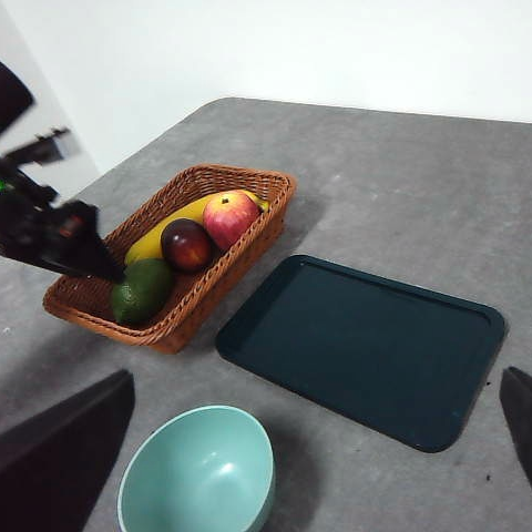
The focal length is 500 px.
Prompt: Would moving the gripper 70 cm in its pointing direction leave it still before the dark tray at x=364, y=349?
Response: No.

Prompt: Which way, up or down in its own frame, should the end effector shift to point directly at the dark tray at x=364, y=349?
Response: Down.

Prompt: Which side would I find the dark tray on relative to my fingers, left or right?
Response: Right.

